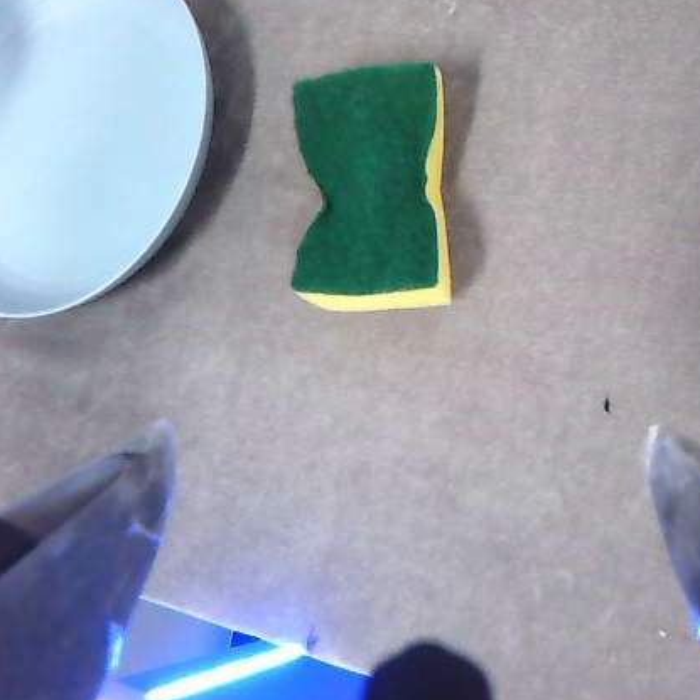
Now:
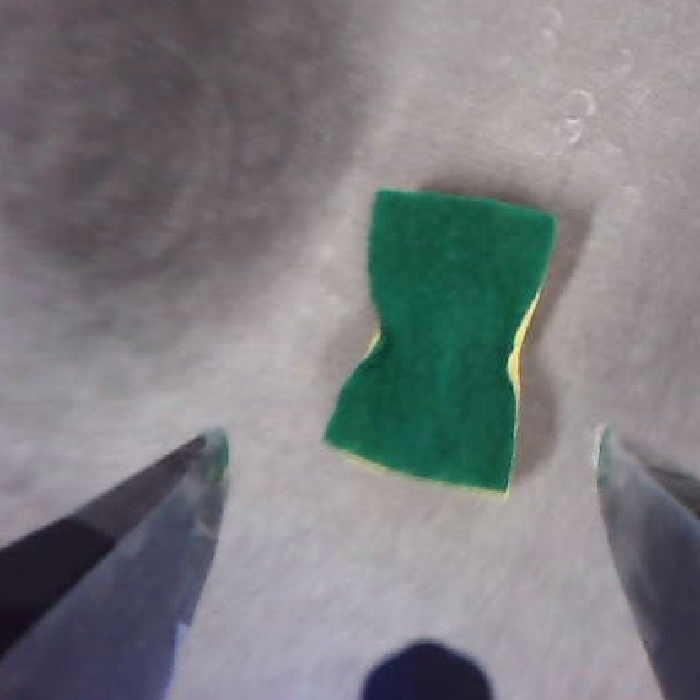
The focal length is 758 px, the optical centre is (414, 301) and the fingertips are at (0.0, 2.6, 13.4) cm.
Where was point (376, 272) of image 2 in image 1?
[306, 150]
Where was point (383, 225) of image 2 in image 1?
[303, 109]
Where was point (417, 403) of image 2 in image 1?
[355, 236]
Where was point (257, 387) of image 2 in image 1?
[245, 279]
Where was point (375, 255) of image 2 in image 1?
[302, 137]
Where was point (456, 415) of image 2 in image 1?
[386, 235]
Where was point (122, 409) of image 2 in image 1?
[147, 324]
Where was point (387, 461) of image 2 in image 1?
[341, 285]
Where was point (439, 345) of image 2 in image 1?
[362, 187]
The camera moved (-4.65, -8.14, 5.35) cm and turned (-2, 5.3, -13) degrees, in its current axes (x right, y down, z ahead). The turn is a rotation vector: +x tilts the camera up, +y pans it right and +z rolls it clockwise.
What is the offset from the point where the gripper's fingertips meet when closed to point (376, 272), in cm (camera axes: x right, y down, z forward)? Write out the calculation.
In image 1: (306, 150)
Lens distortion: small
With the camera's turn undone = (306, 150) rotated by (2, -5.3, 13) degrees = (274, 91)
Parallax in y = 91 - 272 = -181 px
Pixels from centre = 91 - 301 = -210 px
Depth = (focal length * move down - pixels from centre * move ahead) / parallax = (758 * (-8.14) - (-210) * 5.35) / (-181) = (-6170.12 - (-1123.5)) / (-181) = -5046.62 / (-181) = 27.9 cm
Right of the camera = (x - centre x) * depth / focal length = (376 - 414) * 27.9 / 758 = -1.4 cm
Down from the camera = (y - centre y) * depth / focal length = (272 - 301) * 27.9 / 758 = -1.1 cm
From the fingertips = (right, down, depth) - fingertips = (-1.4, -1.1, 27.9) - (0.0, 2.6, 13.4) = (-1.4, -3.7, 14.5) cm
Between the fingers? no
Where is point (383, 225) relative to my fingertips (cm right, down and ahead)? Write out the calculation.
In image 1: (303, 109)
Lens distortion: small
With the camera's turn undone = (303, 109) rotated by (2, -5.3, 13) degrees = (280, 49)
Parallax in y = 49 - 225 = -176 px
Pixels from centre = 49 - 301 = -252 px
Depth = (focal length * move down - pixels from centre * move ahead) / parallax = (758 * (-8.14) - (-252) * 5.35) / (-176) = (-6170.12 - (-1348.2)) / (-176) = -4821.92 / (-176) = 27.4 cm
Right of the camera = (x - centre x) * depth / focal length = (383 - 414) * 27.4 / 758 = -1.1 cm
Down from the camera = (y - centre y) * depth / focal length = (225 - 301) * 27.4 / 758 = -2.7 cm
From the fingertips = (right, down, depth) - fingertips = (-1.1, -2.7, 27.4) - (0.0, 2.6, 13.4) = (-1.1, -5.3, 14.0) cm
Between the fingers? no
